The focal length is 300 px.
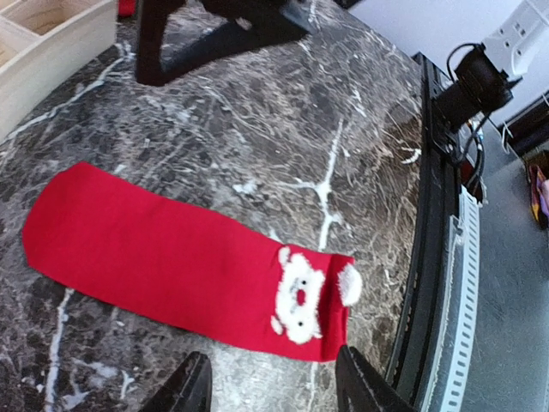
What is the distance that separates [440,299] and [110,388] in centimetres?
29.6

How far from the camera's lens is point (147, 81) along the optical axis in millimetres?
123

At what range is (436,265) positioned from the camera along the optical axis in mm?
272

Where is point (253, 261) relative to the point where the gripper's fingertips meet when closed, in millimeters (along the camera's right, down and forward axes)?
(-11, -16, 102)

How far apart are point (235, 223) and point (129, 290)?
0.274 ft

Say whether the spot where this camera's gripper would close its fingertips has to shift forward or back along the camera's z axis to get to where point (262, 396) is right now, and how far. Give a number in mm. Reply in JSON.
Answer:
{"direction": "forward", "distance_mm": 75}

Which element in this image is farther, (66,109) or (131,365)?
(66,109)

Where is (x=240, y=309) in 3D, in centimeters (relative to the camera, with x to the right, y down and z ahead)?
(-1.7, 6.3, 17.6)

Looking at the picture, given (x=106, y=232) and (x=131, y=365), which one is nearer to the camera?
(x=131, y=365)

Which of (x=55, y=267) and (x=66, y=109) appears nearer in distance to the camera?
(x=55, y=267)

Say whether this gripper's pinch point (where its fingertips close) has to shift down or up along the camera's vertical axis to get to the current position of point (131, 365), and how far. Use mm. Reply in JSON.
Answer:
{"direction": "down", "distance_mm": 41}

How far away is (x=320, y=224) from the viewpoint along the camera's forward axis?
23.5 centimetres

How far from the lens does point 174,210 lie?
0.627 ft

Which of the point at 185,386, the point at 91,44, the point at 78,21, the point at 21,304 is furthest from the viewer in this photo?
the point at 91,44

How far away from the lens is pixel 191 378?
0.226ft

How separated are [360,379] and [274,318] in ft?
0.393

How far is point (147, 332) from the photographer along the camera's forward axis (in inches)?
6.17

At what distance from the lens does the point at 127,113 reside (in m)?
0.207

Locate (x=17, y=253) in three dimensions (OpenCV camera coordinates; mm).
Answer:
(-159, 29, 139)

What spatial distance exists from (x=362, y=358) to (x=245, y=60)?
29.0 cm

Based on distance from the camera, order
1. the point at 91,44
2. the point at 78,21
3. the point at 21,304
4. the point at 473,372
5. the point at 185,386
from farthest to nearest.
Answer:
1. the point at 473,372
2. the point at 91,44
3. the point at 78,21
4. the point at 21,304
5. the point at 185,386

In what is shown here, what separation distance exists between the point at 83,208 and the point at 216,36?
13.5 cm

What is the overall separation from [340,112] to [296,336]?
0.232 meters

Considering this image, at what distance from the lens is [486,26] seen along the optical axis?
403mm

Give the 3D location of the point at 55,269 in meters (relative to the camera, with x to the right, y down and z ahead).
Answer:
(-0.129, 0.037, 0.145)

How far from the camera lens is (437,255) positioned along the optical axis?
0.914ft

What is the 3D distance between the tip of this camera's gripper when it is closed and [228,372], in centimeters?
9.4
